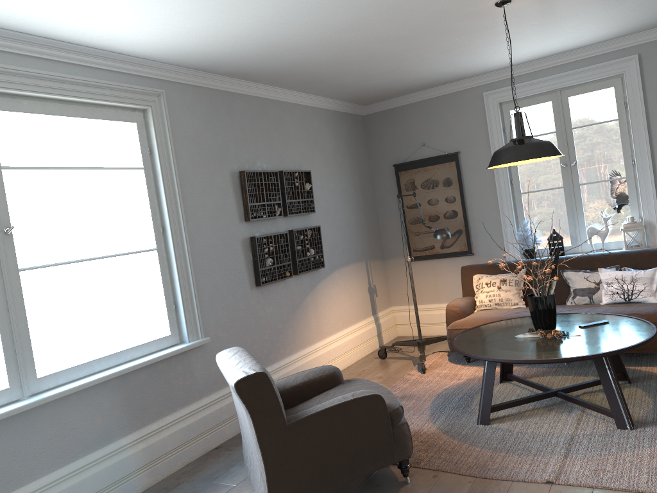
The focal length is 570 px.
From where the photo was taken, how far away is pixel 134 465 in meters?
3.46

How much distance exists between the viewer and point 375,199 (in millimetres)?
6767

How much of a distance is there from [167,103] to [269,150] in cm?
118

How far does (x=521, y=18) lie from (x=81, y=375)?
3.88 metres

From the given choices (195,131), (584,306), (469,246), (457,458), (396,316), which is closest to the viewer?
(457,458)

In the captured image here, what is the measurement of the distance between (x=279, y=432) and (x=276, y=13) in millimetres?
2376

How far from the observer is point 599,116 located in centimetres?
549

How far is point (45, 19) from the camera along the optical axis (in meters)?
2.99

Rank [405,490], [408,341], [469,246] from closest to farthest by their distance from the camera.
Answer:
1. [405,490]
2. [408,341]
3. [469,246]

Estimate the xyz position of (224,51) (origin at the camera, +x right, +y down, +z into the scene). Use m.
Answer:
(-0.72, -1.32, 3.93)

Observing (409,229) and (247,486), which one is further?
(409,229)

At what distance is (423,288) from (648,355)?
2.50 metres

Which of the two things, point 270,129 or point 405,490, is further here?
point 270,129

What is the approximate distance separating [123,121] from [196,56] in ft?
2.23

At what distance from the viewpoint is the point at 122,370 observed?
344 cm

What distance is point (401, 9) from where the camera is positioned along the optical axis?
364 cm

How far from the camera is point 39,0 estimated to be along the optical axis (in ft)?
9.09

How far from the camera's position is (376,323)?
639 cm

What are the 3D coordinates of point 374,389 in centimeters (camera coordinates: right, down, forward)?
(27, 86, 335)

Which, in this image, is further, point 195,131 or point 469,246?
point 469,246

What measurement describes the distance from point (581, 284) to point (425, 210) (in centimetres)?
201

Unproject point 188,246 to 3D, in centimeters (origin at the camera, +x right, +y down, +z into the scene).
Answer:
(-100, 2, 405)

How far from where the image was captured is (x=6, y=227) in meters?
3.04
